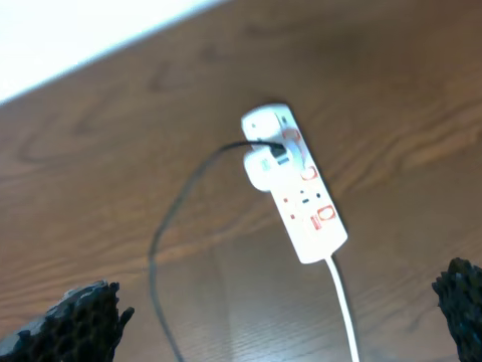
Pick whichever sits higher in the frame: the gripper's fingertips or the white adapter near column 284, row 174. the white adapter near column 284, row 174
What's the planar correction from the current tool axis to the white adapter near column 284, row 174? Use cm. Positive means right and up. (1.9, -8.3)
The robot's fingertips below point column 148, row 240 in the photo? yes
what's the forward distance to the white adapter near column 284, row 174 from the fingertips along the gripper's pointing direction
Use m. 0.281
